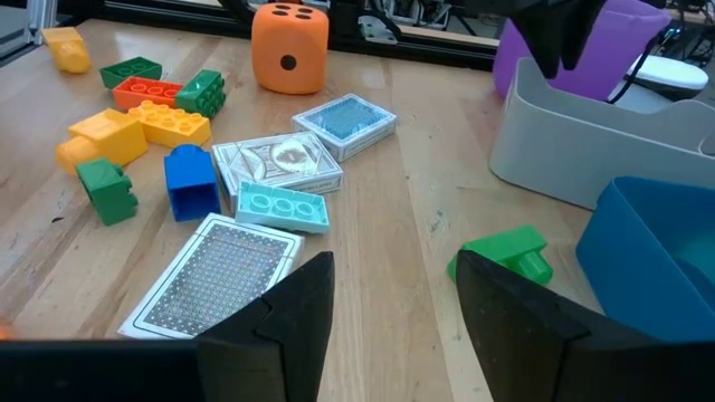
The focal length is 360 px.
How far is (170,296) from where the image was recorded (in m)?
0.194

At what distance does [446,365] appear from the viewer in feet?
0.676

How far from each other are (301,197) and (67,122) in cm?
23.4

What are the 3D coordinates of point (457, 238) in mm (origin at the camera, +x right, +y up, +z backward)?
(77, -28, -284)

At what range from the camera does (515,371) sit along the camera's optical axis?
2.86 inches

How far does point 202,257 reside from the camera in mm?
215

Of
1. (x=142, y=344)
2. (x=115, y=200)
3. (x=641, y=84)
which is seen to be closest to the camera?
(x=142, y=344)

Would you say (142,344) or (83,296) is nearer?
(142,344)

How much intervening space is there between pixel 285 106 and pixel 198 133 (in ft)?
0.372

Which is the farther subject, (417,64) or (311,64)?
(417,64)

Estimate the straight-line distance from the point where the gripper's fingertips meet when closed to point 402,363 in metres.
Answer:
0.120

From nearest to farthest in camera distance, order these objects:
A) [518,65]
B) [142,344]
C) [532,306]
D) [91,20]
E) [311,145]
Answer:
[142,344] → [532,306] → [311,145] → [518,65] → [91,20]

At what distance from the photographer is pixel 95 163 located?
24.2cm

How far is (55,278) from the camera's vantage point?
0.210m

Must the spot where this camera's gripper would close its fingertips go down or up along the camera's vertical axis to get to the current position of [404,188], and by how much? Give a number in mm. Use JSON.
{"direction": "up", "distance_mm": 31}

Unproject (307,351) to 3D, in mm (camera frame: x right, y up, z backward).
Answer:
(-11, -31, -74)

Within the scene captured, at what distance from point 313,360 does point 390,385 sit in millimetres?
134

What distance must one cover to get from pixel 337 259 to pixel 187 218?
112 millimetres

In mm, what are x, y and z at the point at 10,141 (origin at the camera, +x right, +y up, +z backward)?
(-284, 49, -291)

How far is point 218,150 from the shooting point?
0.958 ft

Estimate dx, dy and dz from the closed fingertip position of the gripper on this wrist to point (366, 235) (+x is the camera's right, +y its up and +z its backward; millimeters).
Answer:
(-5, -6, -164)

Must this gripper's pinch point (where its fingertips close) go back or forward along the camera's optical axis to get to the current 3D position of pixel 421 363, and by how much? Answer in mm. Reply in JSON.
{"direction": "forward", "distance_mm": 96}

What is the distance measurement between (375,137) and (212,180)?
173 mm

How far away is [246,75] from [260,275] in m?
0.316

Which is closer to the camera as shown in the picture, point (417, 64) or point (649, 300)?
point (649, 300)

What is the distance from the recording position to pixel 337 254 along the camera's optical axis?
25.5 centimetres

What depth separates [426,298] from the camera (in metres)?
0.238
